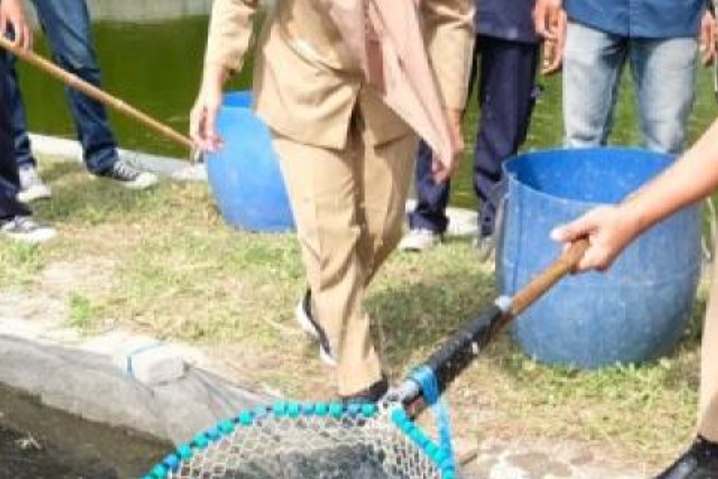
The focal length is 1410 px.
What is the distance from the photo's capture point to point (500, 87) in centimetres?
459

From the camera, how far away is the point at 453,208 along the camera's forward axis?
5456 mm

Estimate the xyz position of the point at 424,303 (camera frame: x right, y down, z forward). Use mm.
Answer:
(196, 189, 4192)

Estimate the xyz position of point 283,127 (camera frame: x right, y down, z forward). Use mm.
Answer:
(-184, -275, 3490)

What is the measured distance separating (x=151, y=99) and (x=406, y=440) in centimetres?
655

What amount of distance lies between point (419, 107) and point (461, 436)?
0.81 metres

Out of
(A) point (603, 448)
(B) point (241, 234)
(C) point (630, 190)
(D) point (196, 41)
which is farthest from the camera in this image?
(D) point (196, 41)

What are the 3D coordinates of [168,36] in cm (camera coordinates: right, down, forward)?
(-151, -161, 1134)

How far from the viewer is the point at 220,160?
491cm

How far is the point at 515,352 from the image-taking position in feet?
12.4

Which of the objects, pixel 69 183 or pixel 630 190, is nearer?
pixel 630 190

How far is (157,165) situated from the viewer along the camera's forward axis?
597 centimetres

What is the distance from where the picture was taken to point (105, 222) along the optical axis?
5109 mm

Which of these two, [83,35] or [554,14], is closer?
[554,14]

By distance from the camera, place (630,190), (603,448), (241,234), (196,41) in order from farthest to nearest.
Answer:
1. (196,41)
2. (241,234)
3. (630,190)
4. (603,448)

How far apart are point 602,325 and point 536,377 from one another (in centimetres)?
23

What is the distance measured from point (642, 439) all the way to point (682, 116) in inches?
50.8

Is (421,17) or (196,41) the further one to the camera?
(196,41)

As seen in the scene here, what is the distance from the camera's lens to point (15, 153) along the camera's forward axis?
5.01m

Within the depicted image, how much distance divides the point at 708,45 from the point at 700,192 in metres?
1.92

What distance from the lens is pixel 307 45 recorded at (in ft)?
11.3

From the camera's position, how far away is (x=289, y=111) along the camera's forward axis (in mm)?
3466

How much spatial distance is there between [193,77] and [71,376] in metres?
5.80
